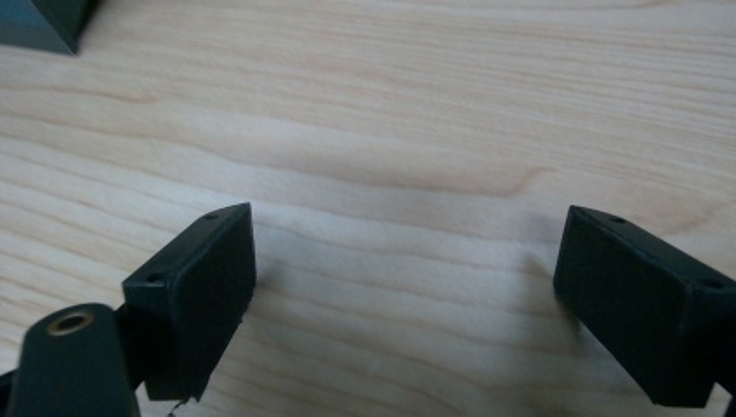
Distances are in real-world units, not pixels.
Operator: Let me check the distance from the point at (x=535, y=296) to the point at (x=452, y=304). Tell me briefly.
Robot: About 2 cm.
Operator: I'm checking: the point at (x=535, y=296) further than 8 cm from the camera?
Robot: Yes.
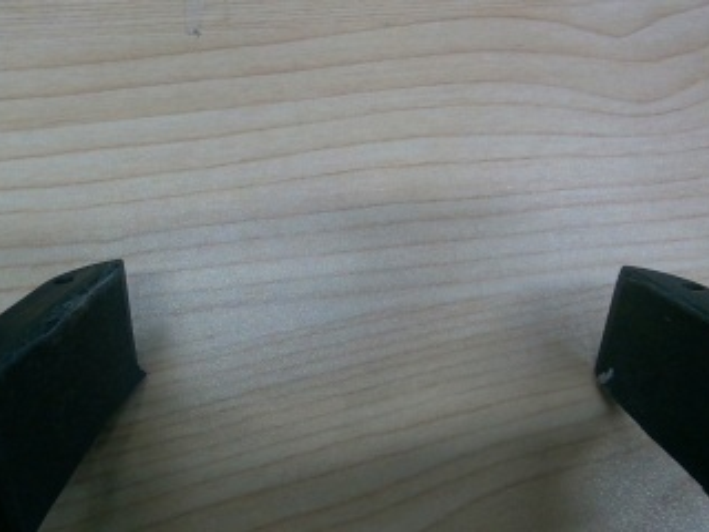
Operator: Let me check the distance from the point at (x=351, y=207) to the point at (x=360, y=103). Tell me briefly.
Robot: About 4 cm.
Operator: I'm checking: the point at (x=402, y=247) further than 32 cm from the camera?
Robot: No.
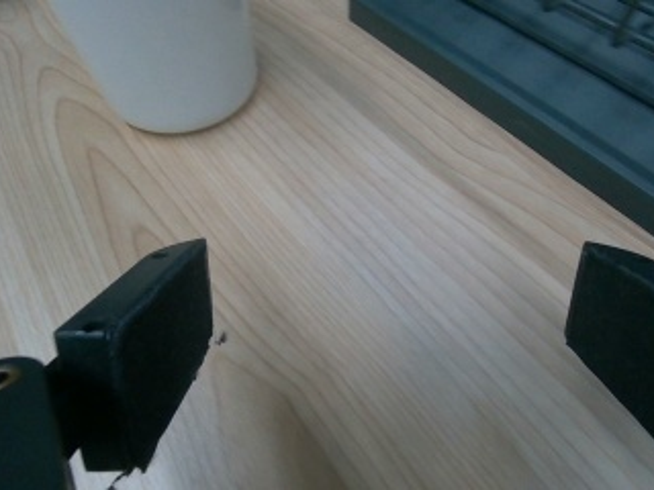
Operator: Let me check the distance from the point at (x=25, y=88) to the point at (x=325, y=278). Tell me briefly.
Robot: About 17 cm.
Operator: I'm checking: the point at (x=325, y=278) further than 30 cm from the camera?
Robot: No.
